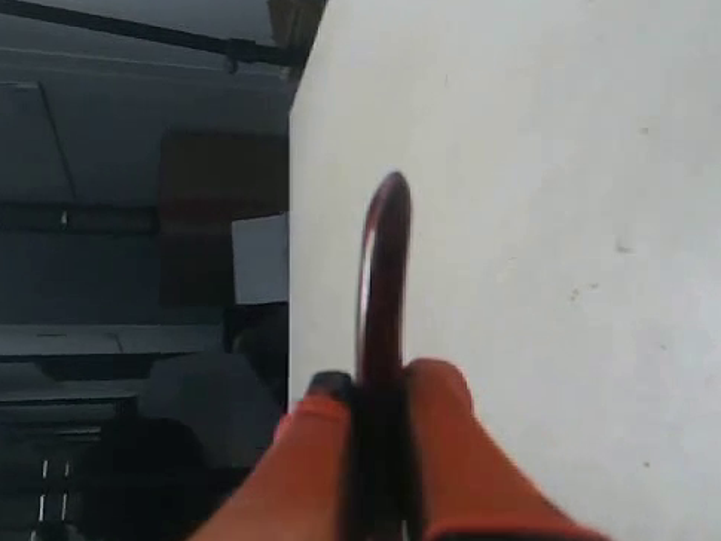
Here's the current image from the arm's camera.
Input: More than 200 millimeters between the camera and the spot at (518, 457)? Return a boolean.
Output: true
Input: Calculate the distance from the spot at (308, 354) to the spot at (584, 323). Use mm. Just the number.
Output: 495
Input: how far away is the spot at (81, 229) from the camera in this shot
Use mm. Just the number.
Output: 2302
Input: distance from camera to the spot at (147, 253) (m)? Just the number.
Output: 2.431
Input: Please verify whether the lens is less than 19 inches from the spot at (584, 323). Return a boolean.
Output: true
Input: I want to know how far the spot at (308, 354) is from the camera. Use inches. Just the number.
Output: 27.9
